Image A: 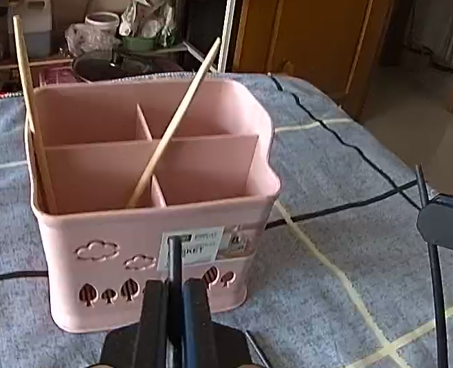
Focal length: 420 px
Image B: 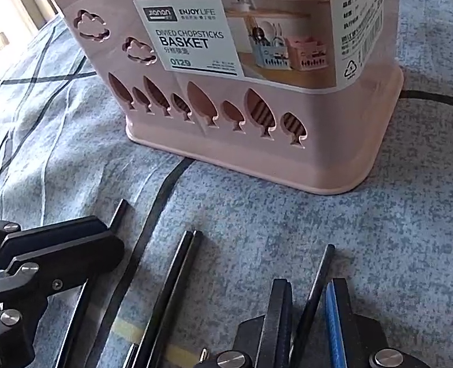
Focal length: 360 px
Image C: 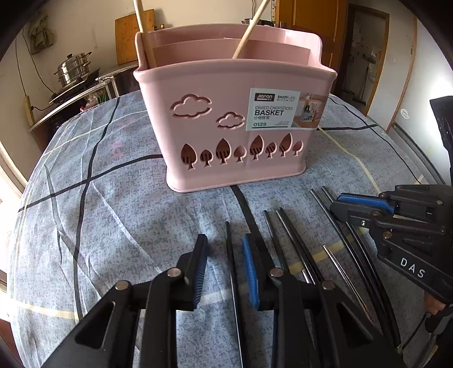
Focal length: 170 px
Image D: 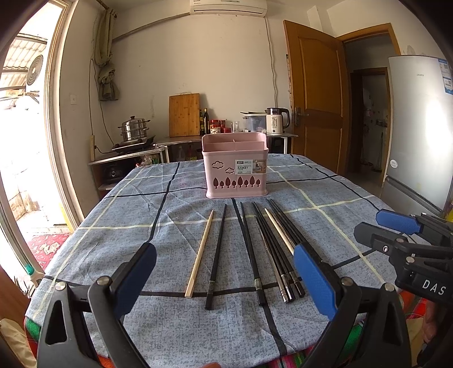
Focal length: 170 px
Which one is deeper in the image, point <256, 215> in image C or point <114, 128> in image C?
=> Point <114, 128> in image C
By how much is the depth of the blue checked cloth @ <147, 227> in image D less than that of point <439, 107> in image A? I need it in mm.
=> 2436 mm
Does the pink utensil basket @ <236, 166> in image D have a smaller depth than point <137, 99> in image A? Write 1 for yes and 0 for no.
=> 0
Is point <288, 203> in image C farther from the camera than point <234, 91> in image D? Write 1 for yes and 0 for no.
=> 0
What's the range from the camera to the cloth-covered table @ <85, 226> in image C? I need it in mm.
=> 128 mm
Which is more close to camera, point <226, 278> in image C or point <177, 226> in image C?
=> Point <226, 278> in image C
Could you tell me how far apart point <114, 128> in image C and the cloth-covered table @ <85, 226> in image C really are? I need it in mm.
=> 180 mm
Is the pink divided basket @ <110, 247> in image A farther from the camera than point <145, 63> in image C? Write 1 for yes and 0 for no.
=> 1
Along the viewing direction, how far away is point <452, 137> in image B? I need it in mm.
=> 139 mm
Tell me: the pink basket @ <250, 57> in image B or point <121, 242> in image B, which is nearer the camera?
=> The pink basket @ <250, 57> in image B
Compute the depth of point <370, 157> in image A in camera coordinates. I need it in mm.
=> 516 mm
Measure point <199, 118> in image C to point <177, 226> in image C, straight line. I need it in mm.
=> 82 mm
